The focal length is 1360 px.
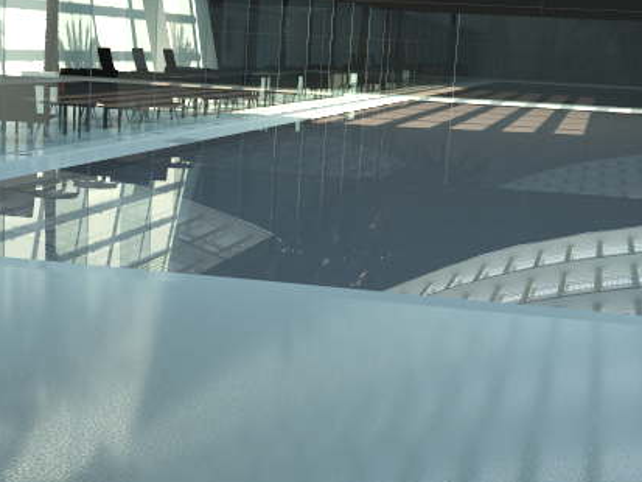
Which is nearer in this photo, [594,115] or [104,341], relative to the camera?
[104,341]

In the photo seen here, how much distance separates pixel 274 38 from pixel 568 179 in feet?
42.4

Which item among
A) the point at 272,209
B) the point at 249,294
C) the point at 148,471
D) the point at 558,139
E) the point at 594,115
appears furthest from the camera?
the point at 594,115

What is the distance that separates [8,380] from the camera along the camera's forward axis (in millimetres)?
5699

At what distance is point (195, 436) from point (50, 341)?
5.52 feet

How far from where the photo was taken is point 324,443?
5.05 m

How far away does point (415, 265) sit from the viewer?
9834 millimetres

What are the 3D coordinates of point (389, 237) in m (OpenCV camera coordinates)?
(0.56, -0.02, 11.24)

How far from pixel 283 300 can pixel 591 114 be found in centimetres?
3238

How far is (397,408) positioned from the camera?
5.64 meters

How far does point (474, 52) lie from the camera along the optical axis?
145 ft

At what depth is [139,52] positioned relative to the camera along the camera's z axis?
20845 mm

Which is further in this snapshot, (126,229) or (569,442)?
(126,229)

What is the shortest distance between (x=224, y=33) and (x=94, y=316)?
61.7ft

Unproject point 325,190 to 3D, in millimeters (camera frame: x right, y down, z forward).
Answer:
(42, -525, 14639)

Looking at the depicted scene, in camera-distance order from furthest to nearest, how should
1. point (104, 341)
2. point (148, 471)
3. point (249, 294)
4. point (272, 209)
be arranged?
1. point (272, 209)
2. point (249, 294)
3. point (104, 341)
4. point (148, 471)

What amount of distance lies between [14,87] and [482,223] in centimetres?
670

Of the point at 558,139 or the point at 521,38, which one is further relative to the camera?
the point at 521,38

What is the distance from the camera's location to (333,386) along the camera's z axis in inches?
234

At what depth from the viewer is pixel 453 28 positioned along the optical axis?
44.4 m

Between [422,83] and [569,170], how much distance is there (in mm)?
26017

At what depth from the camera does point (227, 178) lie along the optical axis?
15393mm

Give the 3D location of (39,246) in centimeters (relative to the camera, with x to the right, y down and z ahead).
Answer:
(-202, 4, 969)
